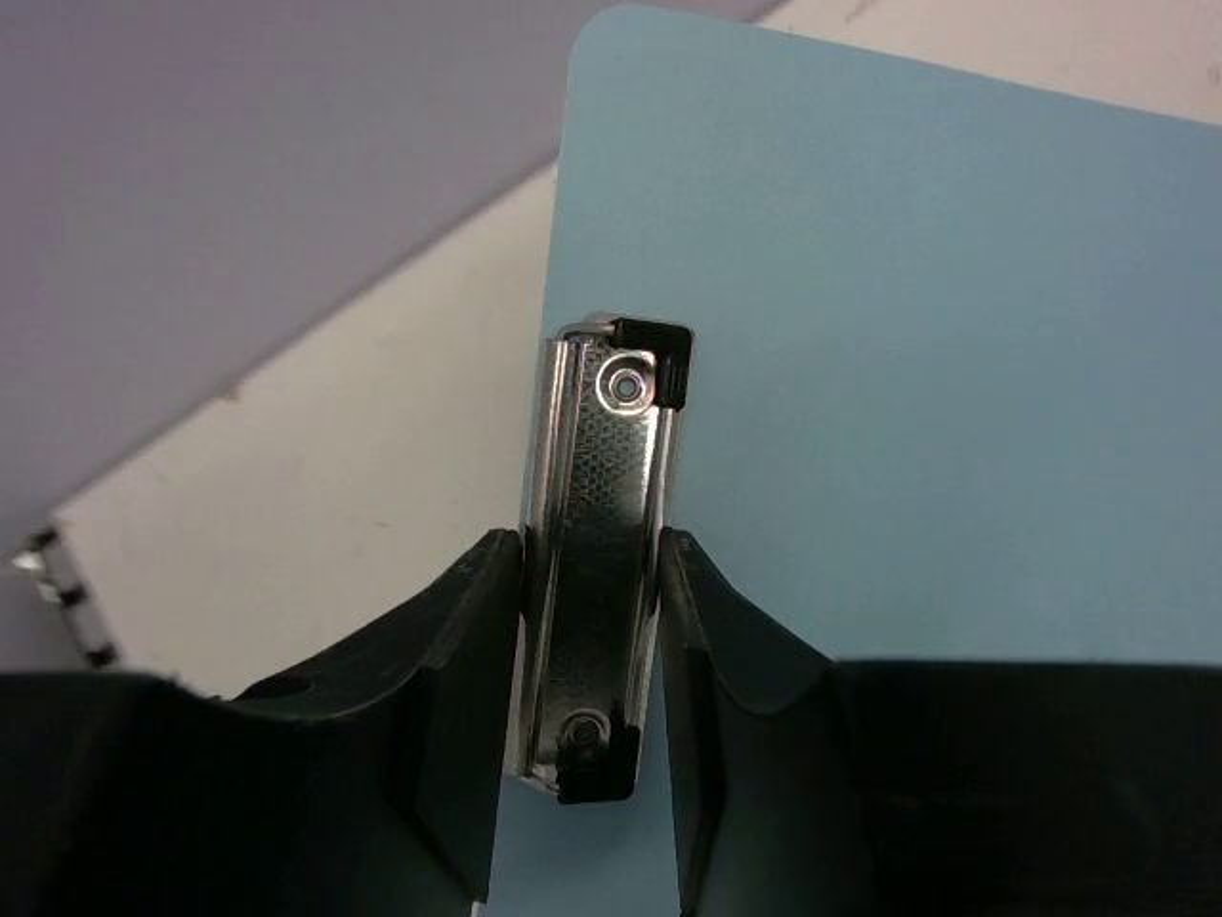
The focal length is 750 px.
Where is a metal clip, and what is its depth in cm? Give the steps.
Position in the image: (613, 383)
Opposite edges: (561, 801), (621, 319)
Apparent size = √((621 - 561)² + (801 - 319)²) = 486 px
Real size ≈ 9.3 cm
Distance = focal length · real size / apparent size = 750 · 9.3 / 486 = 14.4 cm
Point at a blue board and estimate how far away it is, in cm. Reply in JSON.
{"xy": [944, 277], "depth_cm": 15.7}
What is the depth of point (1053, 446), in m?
0.166
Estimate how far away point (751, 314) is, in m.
0.153
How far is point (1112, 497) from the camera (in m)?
0.168
